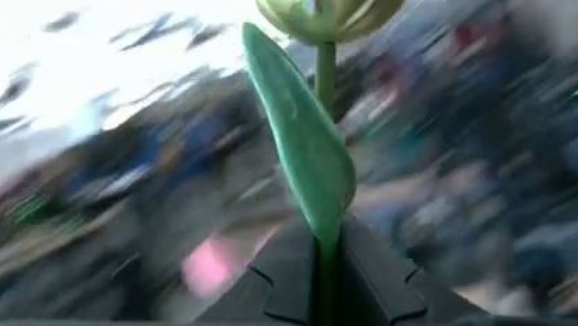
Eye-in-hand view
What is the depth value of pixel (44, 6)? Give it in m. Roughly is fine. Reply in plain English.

Seen from the camera, pixel (44, 6) lies at a depth of 3.53 m.

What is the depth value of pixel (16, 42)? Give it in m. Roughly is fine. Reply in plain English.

Seen from the camera, pixel (16, 42) lies at a depth of 3.69 m.

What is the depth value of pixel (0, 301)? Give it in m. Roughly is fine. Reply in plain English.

Seen from the camera, pixel (0, 301) lies at a depth of 3.32 m.

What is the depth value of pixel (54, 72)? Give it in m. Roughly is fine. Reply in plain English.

Seen from the camera, pixel (54, 72) lies at a depth of 3.82 m.

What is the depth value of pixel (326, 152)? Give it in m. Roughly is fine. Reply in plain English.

Seen from the camera, pixel (326, 152) lies at a depth of 0.09 m.

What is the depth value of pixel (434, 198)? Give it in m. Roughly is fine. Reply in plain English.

Seen from the camera, pixel (434, 198) lies at a depth of 2.14 m.

